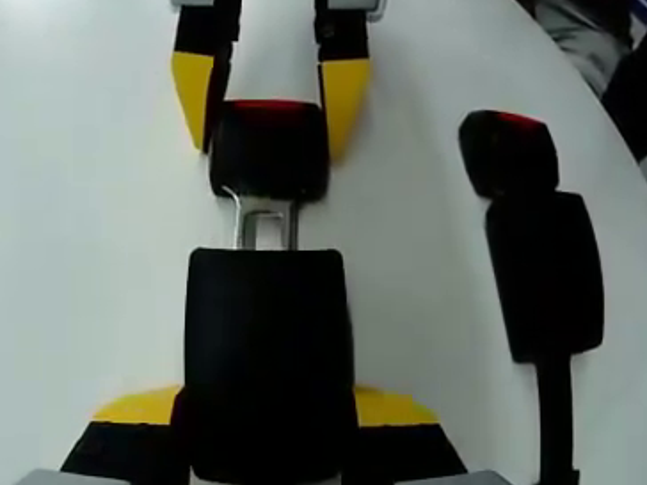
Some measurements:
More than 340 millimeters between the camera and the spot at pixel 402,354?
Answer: No.
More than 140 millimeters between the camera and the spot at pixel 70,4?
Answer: Yes.
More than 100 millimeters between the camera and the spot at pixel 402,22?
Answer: Yes.
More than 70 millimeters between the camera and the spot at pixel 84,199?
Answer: Yes.
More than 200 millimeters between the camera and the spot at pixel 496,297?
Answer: No.
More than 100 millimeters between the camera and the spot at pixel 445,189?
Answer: Yes.
